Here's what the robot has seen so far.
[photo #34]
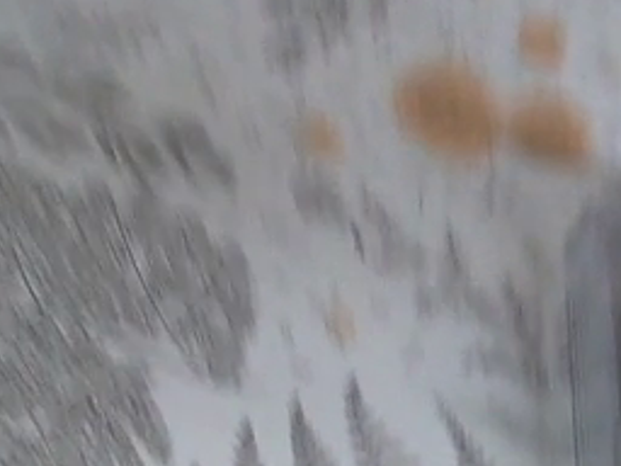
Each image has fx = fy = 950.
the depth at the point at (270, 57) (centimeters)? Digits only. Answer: 33.8
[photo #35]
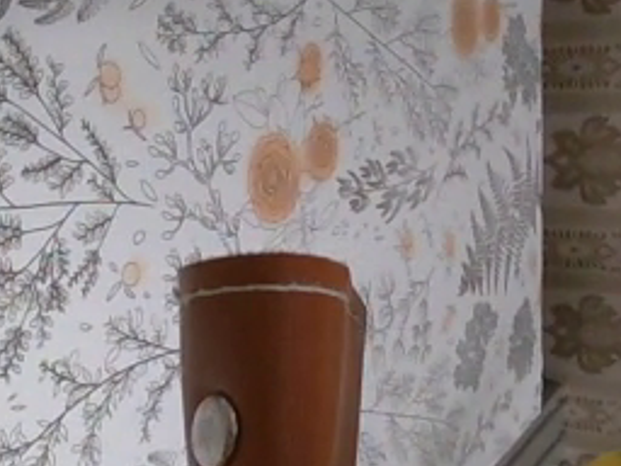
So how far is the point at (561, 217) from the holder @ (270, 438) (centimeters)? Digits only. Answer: 71.9
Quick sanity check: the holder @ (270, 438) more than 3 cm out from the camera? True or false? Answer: true
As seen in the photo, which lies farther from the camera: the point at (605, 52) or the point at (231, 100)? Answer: point at (605, 52)
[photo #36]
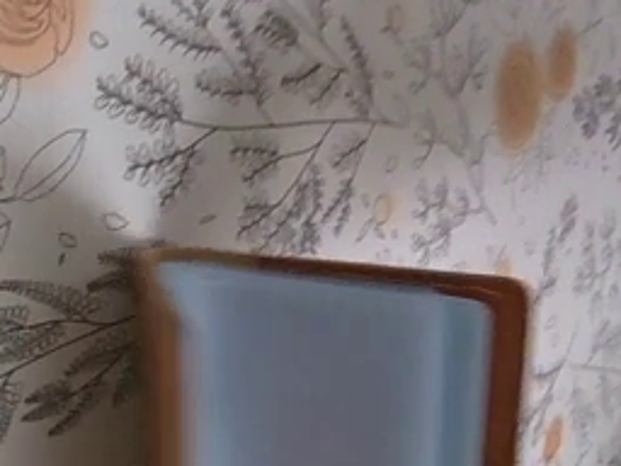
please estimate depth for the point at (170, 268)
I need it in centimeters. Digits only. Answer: 20.3
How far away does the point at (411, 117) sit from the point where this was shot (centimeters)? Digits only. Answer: 29.6
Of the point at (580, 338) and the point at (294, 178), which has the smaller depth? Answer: point at (294, 178)
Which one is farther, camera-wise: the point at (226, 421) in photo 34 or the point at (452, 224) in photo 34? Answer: point at (452, 224) in photo 34
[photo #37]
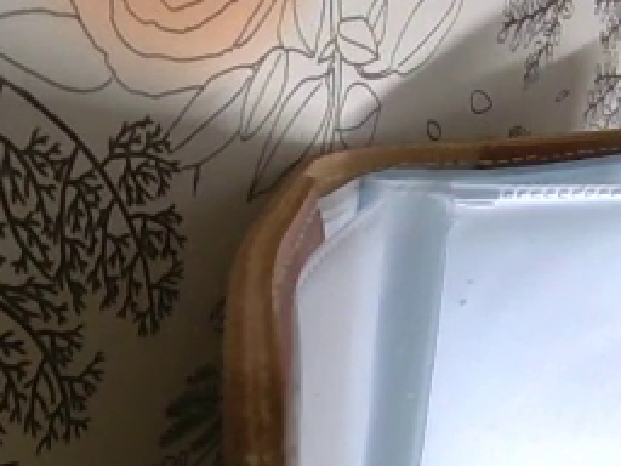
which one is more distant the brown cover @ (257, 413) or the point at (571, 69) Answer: point at (571, 69)
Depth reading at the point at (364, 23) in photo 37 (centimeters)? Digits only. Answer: 12.0
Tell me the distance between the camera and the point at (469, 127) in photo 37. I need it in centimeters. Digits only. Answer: 14.7
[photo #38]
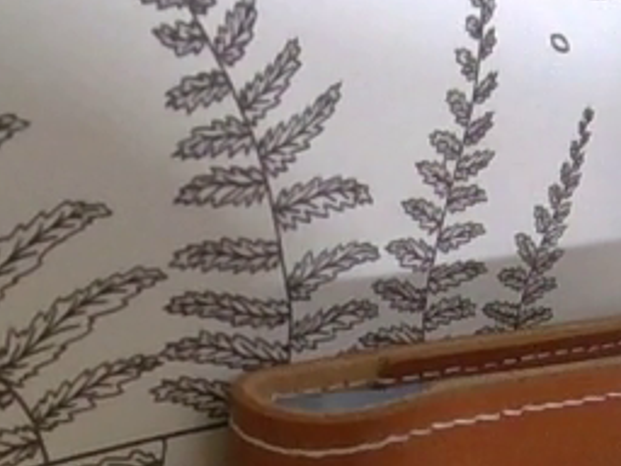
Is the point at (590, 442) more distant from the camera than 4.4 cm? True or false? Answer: true
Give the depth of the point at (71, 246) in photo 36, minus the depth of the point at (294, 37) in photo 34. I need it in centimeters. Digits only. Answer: -15.4
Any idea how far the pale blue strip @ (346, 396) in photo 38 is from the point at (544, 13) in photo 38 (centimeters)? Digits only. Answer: 4.5
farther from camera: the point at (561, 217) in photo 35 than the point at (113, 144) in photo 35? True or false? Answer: true
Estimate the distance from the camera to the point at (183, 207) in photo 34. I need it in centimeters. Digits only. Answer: 30.5
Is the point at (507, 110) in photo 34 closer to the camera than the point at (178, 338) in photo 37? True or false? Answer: false
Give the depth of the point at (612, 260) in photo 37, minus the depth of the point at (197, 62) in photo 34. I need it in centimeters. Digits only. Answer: -20.4
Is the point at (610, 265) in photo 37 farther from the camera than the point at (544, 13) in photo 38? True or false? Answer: true
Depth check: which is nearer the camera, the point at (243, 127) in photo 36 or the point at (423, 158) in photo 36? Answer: point at (243, 127) in photo 36
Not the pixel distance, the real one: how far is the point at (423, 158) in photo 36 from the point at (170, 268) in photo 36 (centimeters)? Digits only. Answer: 12.5
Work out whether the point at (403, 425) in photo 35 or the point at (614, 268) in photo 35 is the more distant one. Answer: point at (614, 268) in photo 35
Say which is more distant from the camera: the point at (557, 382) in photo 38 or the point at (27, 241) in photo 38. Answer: point at (557, 382) in photo 38
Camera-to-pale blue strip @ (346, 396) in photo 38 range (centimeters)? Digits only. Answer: 8.8
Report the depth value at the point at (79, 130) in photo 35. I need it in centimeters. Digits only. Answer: 31.1
